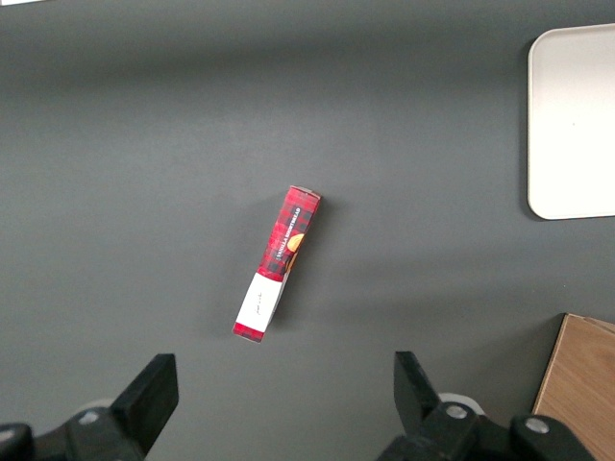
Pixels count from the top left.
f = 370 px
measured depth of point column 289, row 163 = 0.538 meters.
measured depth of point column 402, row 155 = 0.531 meters.
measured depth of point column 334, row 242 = 0.551 meters.
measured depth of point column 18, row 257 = 0.568 meters.
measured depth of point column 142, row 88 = 0.532 meters.
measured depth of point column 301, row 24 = 0.512 meters.
